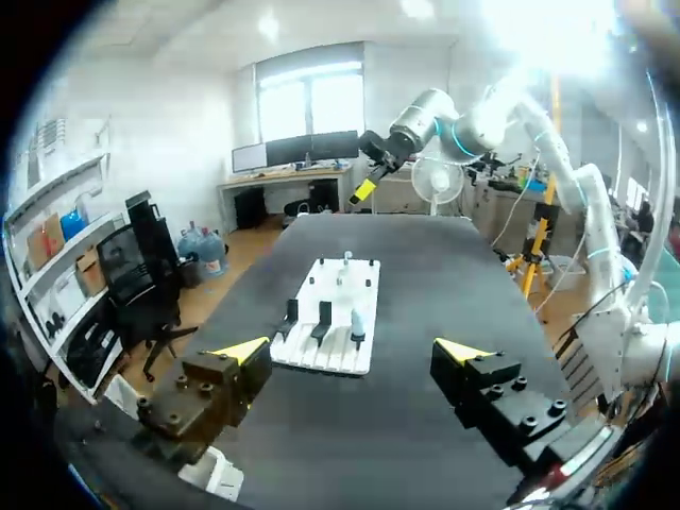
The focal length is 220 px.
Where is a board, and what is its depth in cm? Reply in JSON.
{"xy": [338, 289], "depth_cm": 44.8}
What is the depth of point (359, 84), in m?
2.202
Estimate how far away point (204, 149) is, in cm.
207.2
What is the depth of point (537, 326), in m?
0.303
